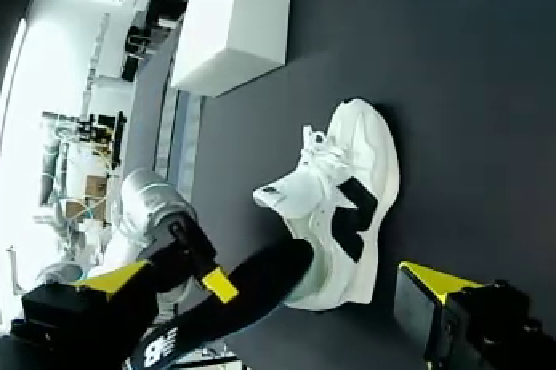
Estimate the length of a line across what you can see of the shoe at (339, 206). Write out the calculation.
Actual span ≈ 15.2 cm
Edge pixels: (285, 223), (398, 189)
Span in the image = √((398 − 285)² + (223 − 189)²) = 118 px
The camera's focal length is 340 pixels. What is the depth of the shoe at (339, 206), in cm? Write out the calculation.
Distance from the camera = focal length × actual span ÷ span in the image = 340 × 15.2 ÷ 118 = 43.8 cm
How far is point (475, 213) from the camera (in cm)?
32.4
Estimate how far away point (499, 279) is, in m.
0.28
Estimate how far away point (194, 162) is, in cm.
107.9
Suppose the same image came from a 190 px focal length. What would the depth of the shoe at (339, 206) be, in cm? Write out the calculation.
Distance from the camera = focal length × actual span ÷ span in the image = 190 × 15.2 ÷ 118 = 24.5 cm
